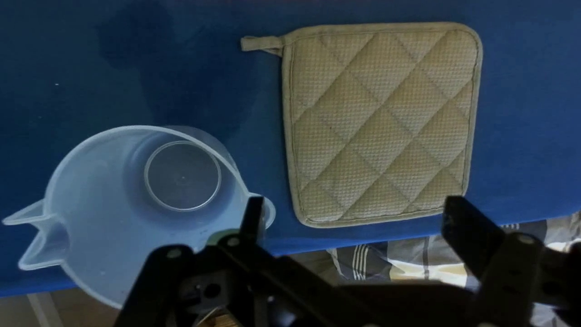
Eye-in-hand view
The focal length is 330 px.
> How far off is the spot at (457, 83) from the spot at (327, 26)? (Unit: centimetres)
15.3 cm.
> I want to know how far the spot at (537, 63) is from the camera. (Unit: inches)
14.4 in.
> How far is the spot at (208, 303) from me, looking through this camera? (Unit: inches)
4.5 in.
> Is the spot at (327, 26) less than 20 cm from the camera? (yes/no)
No.
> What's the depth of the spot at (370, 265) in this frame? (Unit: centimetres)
79.8 cm.
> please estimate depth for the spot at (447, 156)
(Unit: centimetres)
37.6 cm.
